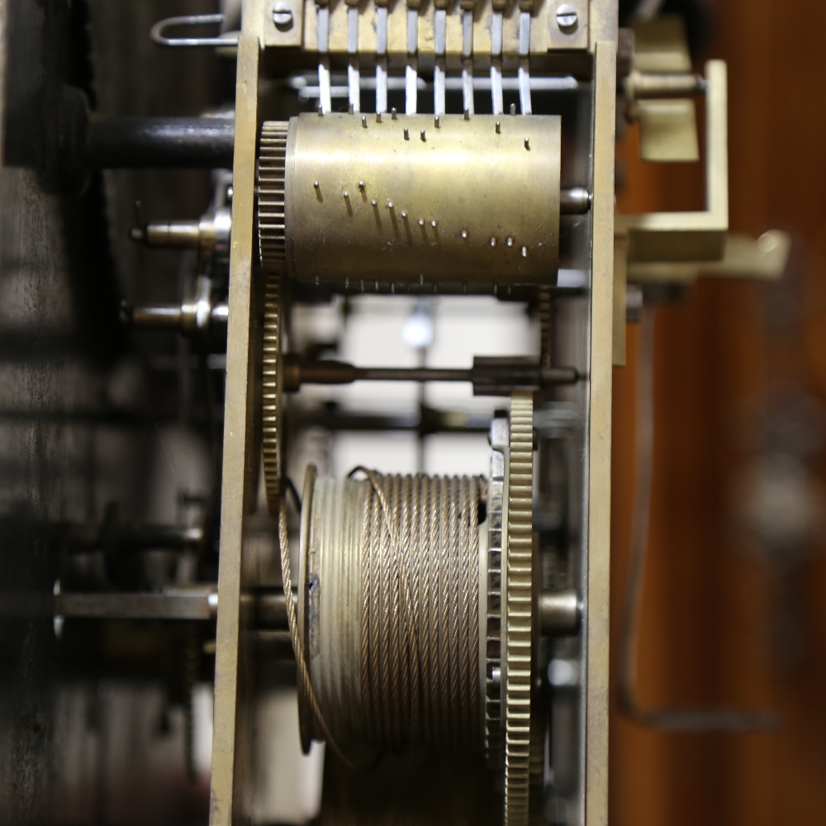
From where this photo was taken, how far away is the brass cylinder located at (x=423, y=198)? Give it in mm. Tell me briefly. The distance between the lens and the brass cylinder located at (x=423, y=198) is 284 millimeters.
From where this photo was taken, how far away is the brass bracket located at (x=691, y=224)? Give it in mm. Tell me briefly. The distance between the lens and the brass bracket located at (x=691, y=224) is 316 millimeters.
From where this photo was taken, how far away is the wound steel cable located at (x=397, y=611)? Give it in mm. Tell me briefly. The distance between the lens and the wound steel cable located at (x=397, y=611) is 295 millimeters.
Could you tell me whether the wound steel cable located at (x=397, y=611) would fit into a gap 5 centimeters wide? yes
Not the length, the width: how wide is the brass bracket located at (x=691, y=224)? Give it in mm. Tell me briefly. Measured across, the brass bracket located at (x=691, y=224) comes to 22 millimeters.
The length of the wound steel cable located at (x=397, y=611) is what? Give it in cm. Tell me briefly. Measured end to end, the wound steel cable located at (x=397, y=611) is approximately 5.2 centimeters.
